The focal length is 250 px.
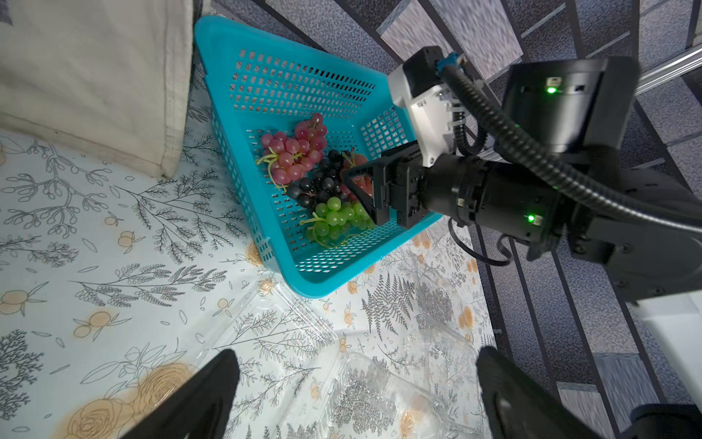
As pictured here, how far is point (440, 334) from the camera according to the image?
1.682 feet

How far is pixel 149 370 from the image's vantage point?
206 millimetres

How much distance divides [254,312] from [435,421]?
1.219 ft

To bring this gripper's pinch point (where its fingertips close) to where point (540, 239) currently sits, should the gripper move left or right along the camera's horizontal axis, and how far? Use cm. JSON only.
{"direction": "right", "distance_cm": 13.2}

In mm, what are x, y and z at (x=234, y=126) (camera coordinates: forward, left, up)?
(215, 104, 75)

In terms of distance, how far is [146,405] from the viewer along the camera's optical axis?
0.652ft

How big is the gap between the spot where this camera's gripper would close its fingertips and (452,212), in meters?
0.161

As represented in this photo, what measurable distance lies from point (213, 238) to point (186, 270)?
3.9 cm

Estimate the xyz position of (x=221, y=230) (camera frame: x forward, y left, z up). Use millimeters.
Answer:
(277, 150, -13)

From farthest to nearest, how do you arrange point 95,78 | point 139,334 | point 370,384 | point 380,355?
point 380,355 → point 370,384 → point 139,334 → point 95,78

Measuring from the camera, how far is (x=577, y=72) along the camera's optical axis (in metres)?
0.140

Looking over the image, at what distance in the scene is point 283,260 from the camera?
0.669 ft

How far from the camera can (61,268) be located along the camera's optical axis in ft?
0.622

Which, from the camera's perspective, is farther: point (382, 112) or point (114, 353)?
point (382, 112)

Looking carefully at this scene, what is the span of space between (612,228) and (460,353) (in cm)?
48.8

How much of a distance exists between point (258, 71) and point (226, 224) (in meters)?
0.172

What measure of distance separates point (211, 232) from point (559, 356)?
84.0cm

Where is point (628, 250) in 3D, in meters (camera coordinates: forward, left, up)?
(0.147, -0.163, -0.018)

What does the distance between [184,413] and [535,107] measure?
0.711 feet

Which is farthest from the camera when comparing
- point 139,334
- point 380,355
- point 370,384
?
point 380,355

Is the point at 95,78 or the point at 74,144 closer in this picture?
the point at 95,78

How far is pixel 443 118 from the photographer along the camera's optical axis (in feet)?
0.713

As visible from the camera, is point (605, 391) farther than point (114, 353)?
Yes

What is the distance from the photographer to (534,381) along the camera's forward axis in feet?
0.222

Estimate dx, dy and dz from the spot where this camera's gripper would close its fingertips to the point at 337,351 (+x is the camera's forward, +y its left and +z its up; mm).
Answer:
(239, 23, -118)

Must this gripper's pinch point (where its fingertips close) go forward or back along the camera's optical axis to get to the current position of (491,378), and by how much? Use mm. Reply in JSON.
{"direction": "back", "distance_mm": 18}

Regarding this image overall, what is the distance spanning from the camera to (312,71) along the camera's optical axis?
0.334 m
